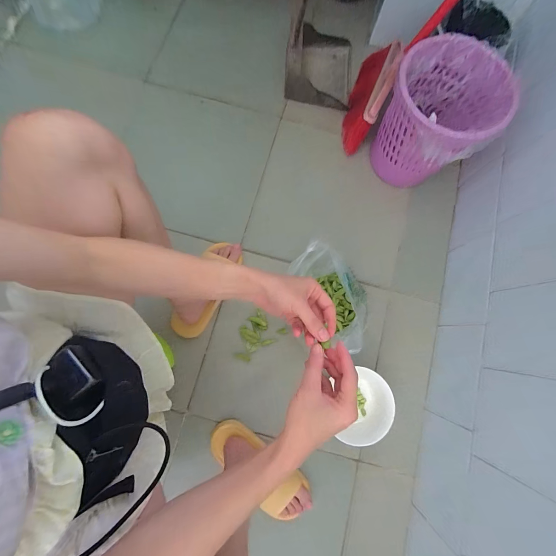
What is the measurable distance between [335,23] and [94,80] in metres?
0.767

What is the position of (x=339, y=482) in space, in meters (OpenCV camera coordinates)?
(0.137, 0.453, 0.595)

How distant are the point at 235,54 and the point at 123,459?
1120mm

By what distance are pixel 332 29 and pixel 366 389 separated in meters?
1.100

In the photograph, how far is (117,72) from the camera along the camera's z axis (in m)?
0.781

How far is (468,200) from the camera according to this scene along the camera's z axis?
66.2cm

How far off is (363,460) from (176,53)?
1.199 meters

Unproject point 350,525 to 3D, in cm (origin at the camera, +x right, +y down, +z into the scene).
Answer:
(15.2, 52.1, 56.6)

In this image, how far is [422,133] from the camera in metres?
0.535

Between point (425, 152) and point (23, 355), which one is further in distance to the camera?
point (425, 152)

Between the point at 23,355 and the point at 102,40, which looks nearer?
the point at 23,355

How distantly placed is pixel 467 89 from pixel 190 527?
35.86 inches

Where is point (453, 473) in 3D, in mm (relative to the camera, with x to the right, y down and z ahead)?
(315, 351, 483)

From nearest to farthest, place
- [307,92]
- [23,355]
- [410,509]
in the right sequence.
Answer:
[23,355] → [410,509] → [307,92]

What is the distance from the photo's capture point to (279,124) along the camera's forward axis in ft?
2.498

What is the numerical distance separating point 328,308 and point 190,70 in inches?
36.11

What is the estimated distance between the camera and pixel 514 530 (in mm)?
385

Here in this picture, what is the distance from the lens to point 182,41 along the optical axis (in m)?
0.790

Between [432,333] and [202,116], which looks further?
[202,116]

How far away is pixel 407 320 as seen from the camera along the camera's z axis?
0.663 m

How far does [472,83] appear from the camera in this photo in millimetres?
594

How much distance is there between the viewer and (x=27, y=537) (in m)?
0.251

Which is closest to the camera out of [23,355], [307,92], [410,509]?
[23,355]
